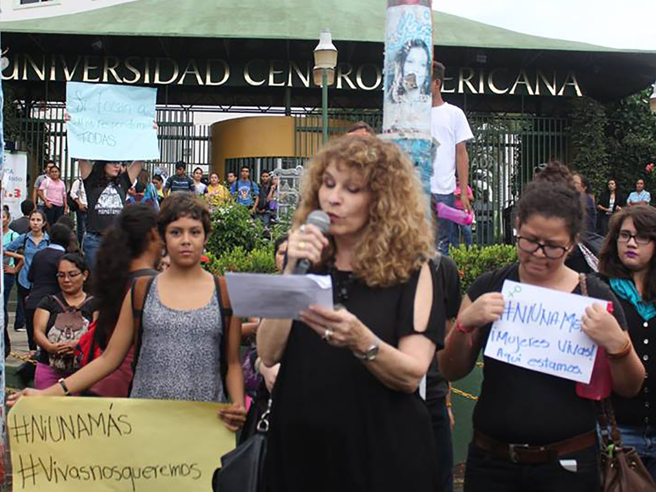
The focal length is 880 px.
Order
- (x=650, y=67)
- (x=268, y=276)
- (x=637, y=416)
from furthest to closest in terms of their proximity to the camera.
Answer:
1. (x=650, y=67)
2. (x=637, y=416)
3. (x=268, y=276)

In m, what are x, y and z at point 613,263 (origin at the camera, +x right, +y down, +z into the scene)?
(1.37, 0.08, 4.20)

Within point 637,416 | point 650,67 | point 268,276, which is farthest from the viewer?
point 650,67

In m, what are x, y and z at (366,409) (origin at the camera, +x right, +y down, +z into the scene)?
(0.11, 0.49, 2.65)

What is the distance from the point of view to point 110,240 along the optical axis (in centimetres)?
487

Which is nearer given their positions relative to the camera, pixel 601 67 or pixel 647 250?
pixel 647 250

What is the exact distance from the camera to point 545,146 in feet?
74.8

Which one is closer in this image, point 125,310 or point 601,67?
point 125,310

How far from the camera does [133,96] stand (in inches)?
533

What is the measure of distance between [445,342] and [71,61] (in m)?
20.8

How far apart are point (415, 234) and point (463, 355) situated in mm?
836

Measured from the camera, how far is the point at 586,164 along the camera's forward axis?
22.9m

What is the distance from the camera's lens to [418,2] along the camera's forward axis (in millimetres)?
4232

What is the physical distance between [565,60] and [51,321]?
18.5 metres

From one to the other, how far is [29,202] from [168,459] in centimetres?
968

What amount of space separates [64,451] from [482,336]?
2.13 metres

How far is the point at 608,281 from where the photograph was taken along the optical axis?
13.7ft

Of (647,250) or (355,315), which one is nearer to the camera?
(355,315)

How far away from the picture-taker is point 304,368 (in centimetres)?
271

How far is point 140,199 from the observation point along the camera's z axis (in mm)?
12036

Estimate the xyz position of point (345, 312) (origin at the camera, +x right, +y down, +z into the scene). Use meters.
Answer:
(0.05, 0.18, 2.43)

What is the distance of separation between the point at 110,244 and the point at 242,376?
1172mm

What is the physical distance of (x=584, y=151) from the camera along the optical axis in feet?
75.1
